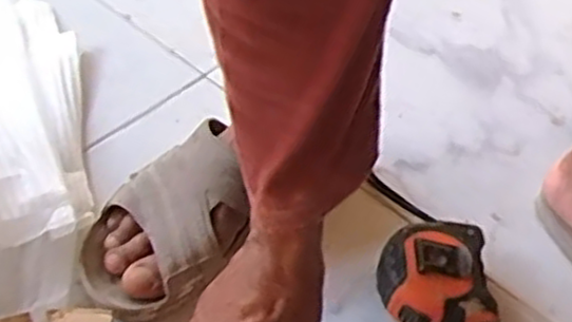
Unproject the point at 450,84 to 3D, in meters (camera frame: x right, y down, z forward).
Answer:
(0.173, -0.081, 0.835)

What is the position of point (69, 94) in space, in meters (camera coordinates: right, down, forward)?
(-0.203, -0.062, 0.707)

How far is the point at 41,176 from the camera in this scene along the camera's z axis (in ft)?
1.93

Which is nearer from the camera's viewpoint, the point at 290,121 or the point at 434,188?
the point at 290,121

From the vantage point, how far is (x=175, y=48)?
78.2cm

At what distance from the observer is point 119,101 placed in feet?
2.37

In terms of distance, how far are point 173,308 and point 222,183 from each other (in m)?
0.10

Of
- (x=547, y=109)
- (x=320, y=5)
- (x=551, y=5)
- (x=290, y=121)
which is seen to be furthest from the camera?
(x=551, y=5)

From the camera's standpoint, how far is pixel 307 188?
1.336ft

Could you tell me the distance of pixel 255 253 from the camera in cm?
46.8

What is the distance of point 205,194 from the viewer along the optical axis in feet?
1.91

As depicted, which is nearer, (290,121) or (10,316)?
(290,121)

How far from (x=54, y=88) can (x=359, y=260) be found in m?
0.32

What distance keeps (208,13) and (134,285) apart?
8.40 inches

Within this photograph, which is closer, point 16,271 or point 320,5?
point 320,5

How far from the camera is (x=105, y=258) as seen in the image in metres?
0.58

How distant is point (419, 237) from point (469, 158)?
0.544ft

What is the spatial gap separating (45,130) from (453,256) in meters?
0.35

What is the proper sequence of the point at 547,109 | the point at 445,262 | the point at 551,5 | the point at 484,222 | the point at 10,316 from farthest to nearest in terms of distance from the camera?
1. the point at 551,5
2. the point at 547,109
3. the point at 484,222
4. the point at 445,262
5. the point at 10,316

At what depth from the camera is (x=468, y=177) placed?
71.9cm

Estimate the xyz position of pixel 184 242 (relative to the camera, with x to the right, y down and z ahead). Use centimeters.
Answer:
(-7.7, 6.1, 57.5)

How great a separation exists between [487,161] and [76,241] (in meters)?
0.38

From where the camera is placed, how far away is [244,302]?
461 mm
